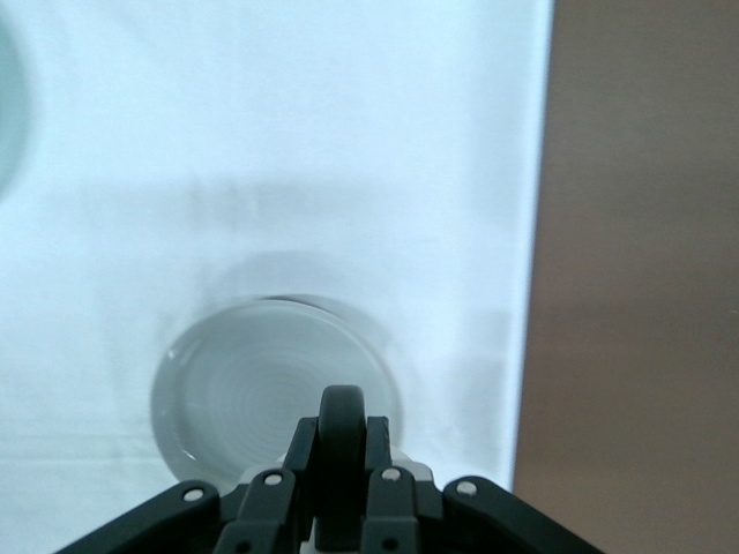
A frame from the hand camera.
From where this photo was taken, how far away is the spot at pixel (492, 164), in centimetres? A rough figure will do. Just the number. 29
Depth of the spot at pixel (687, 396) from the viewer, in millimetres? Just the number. 329
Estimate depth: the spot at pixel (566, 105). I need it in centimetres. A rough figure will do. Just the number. 28
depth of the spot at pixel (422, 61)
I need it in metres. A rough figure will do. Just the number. 0.28
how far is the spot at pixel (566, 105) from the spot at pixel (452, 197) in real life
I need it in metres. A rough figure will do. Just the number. 0.09
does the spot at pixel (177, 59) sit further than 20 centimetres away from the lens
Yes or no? Yes.
